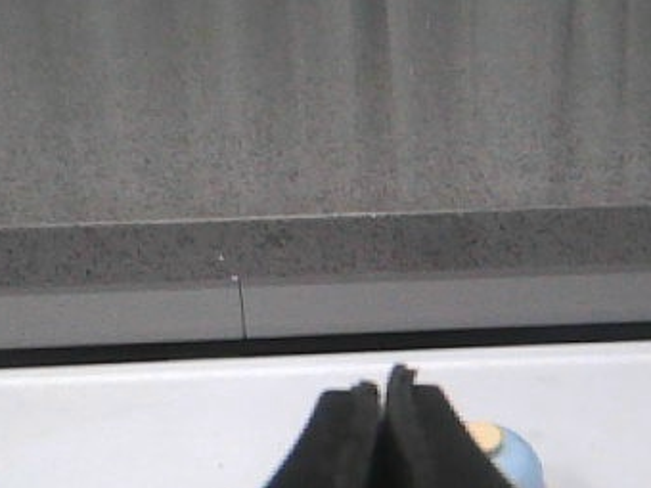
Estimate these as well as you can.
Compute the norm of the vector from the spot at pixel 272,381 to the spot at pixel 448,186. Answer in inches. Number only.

6.0

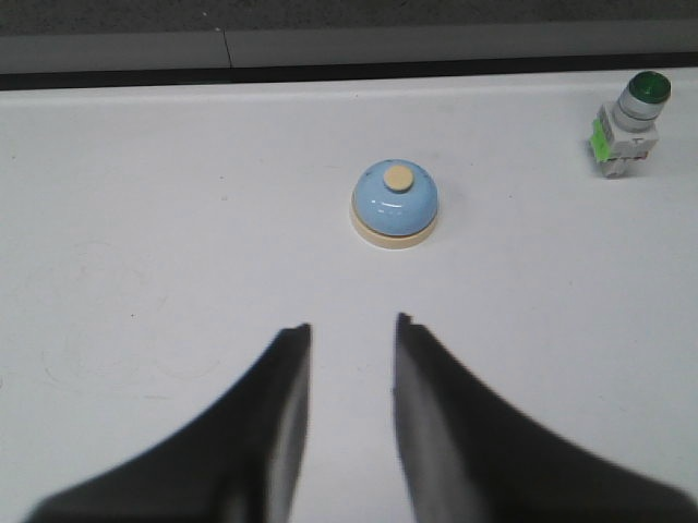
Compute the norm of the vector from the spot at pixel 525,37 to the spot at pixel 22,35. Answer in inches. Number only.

15.1

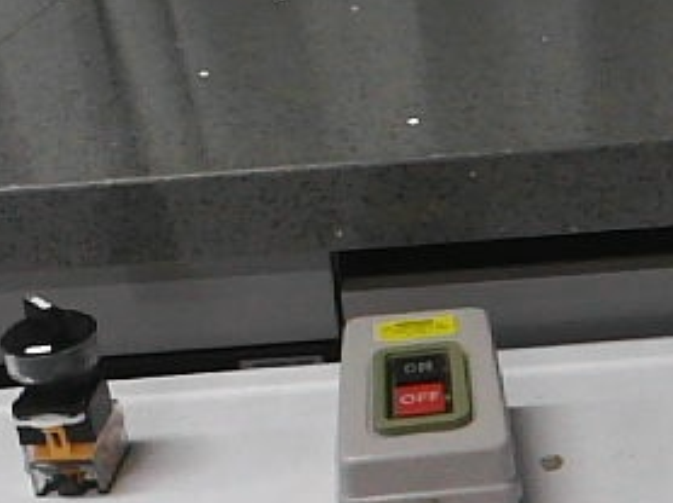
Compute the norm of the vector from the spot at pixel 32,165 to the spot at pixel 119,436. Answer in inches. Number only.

5.2

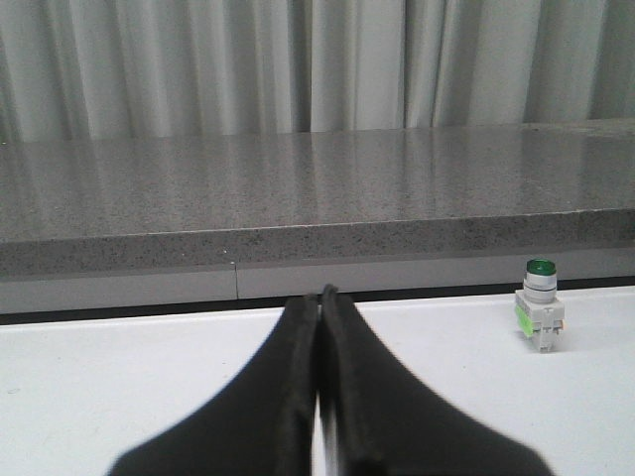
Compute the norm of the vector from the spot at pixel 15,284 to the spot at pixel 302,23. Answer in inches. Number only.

31.8

